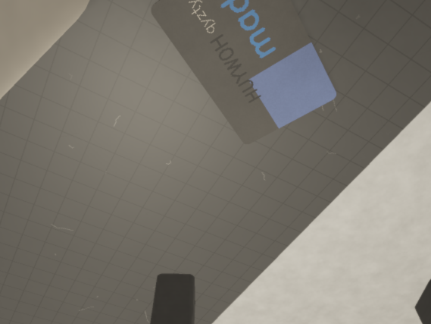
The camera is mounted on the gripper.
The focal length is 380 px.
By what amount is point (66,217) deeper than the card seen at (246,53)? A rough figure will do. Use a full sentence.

Point (66,217) is more remote from the camera than the card seen at (246,53) by 2 inches.

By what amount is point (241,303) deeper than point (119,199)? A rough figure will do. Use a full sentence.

Point (241,303) is more remote from the camera than point (119,199) by 46 inches.

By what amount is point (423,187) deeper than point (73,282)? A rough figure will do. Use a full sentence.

Point (423,187) is more remote from the camera than point (73,282) by 32 inches.

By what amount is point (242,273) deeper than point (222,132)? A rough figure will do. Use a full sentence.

Point (242,273) is more remote from the camera than point (222,132) by 3 inches.

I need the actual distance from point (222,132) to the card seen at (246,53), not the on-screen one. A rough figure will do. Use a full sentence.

Measured point to point, point (222,132) and the card seen at (246,53) are 2 inches apart.

